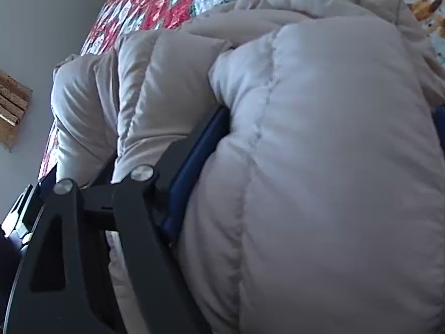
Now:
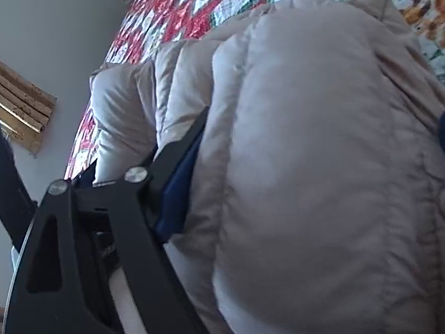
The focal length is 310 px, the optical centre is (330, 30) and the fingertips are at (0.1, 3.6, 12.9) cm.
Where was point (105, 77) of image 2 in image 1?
[67, 70]
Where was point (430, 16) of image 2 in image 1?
[442, 12]
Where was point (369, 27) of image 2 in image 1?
[400, 37]
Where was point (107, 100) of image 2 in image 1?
[67, 96]
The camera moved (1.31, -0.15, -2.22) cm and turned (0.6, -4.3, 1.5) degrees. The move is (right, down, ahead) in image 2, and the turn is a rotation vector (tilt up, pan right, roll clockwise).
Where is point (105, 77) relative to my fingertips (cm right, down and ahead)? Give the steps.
In image 1: (67, 70)
Lens distortion: too large to triangulate
Depth: about 18.3 cm
Right of the camera: about -16.6 cm
Down from the camera: about 3.5 cm
Offset = (right, down, depth) - fingertips = (-16.6, 3.5, 18.3) - (0.1, 3.6, 12.9) = (-16.7, -0.1, 5.4) cm
Between the fingers? no
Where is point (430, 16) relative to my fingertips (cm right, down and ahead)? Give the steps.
In image 1: (442, 12)
Lens distortion: small
Corrected for the turn = (442, 12) rotated by (-0.6, 4.3, -1.5) degrees = (469, 11)
Parallax in x = 469 - 430 = 39 px
Pixels from centre = 469 - 330 = 139 px
Depth = (focal length * move right - pixels from centre * move ahead) / parallax = (310 * 1.31 - 139 * (-2.22)) / 39 = (406.1 - (-308.58)) / 39 = 714.68 / 39 = 18.3 cm
Right of the camera: about 6.1 cm
Down from the camera: about -0.8 cm
Offset = (right, down, depth) - fingertips = (6.1, -0.8, 18.3) - (0.1, 3.6, 12.9) = (6.0, -4.4, 5.4) cm
Between the fingers? no
